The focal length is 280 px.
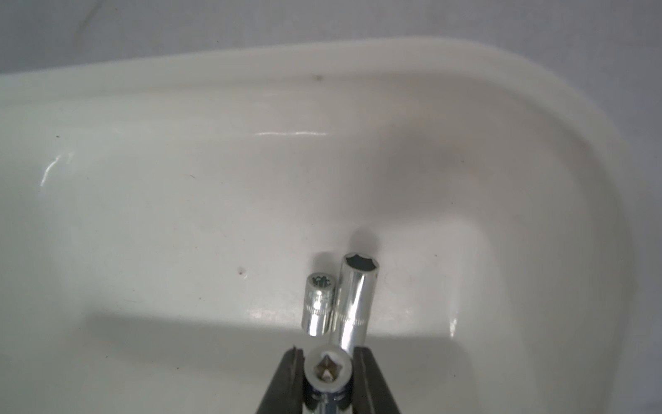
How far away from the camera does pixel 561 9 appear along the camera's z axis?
0.095 meters

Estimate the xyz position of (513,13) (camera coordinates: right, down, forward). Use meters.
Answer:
(0.063, -0.063, 0.097)

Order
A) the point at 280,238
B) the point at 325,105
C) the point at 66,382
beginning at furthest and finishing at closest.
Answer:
the point at 66,382 → the point at 280,238 → the point at 325,105

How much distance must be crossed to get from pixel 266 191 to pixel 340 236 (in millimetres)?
39

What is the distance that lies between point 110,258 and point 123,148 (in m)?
0.062

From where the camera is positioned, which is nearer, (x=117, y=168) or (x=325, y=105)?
(x=325, y=105)

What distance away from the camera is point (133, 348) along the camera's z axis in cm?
17.4

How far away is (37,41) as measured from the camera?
0.422 ft

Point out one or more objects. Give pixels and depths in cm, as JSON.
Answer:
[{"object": "held socket", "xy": [326, 372], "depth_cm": 7.9}]

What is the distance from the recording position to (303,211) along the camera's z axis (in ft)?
0.420

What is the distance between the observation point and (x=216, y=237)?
0.458 ft

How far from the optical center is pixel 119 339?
0.174 meters

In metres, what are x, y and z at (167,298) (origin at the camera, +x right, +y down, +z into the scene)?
(-0.092, 0.048, 0.157)

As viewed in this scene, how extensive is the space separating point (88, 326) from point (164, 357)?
5.1 cm

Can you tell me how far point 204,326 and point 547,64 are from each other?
0.194 meters

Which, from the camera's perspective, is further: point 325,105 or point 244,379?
point 244,379

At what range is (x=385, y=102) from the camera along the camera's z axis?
0.109 metres

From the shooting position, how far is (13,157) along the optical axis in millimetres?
139
